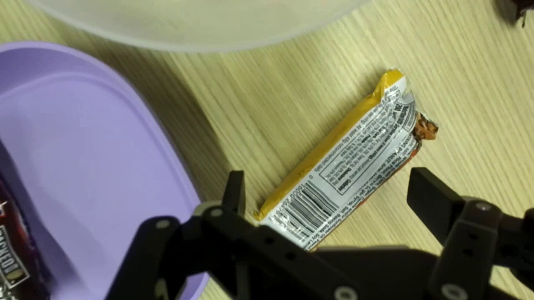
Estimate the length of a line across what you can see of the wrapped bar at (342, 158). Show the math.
True span: about 4.2 cm
Opposite edges: (322, 140), (375, 190)
Apparent span = sqrt((375 - 322)^2 + (190 - 140)^2) = 73 px
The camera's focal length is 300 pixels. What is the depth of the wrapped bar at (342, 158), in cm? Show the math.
Distance = focal length * true span / apparent span = 300 * 4.2 / 73 = 17.3 cm
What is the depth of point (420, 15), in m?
0.18
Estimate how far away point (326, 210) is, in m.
0.18
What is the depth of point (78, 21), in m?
0.10
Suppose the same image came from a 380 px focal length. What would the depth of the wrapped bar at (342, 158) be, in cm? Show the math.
Distance = focal length * true span / apparent span = 380 * 4.2 / 73 = 21.9 cm
